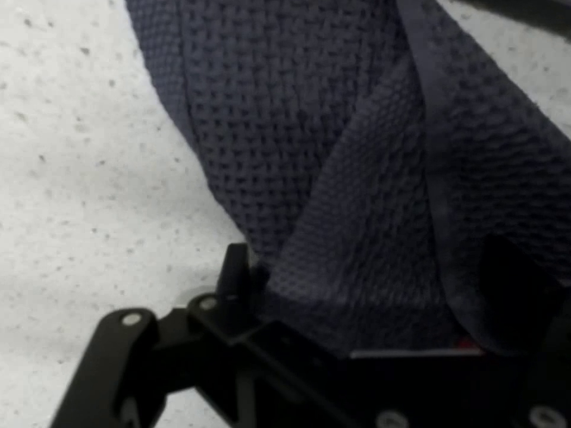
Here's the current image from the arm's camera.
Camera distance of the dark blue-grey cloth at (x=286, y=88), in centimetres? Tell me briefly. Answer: It's roughly 13.1 centimeters from the lens.
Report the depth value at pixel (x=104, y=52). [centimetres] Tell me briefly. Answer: 13.4 centimeters.
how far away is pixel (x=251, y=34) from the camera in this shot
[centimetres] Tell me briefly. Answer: Approximately 12.6 centimeters.
